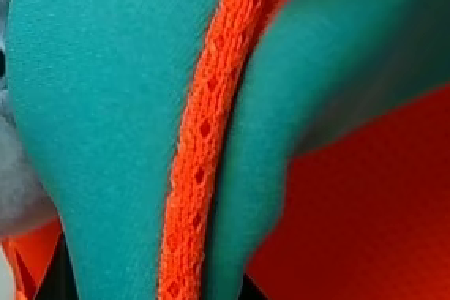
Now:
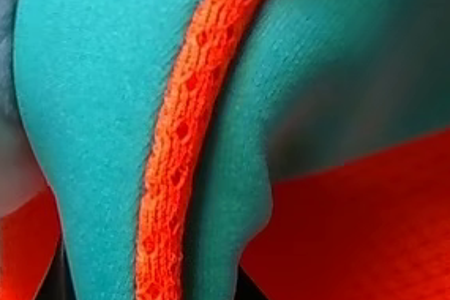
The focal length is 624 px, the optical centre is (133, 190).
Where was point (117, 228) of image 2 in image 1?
moved
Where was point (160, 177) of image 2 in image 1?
moved
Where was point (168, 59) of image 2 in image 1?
moved
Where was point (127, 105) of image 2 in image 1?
moved
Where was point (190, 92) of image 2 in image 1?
moved
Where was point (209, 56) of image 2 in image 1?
moved
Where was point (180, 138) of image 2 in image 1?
moved
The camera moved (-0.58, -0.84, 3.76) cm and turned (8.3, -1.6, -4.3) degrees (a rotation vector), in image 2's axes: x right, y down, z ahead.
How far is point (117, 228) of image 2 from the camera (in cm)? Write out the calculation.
Match in image 1: it moved, so can't triangulate
Depth ~ 7.9 cm
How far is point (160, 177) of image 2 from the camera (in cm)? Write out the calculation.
Match in image 1: it moved, so can't triangulate
Depth ~ 7.6 cm
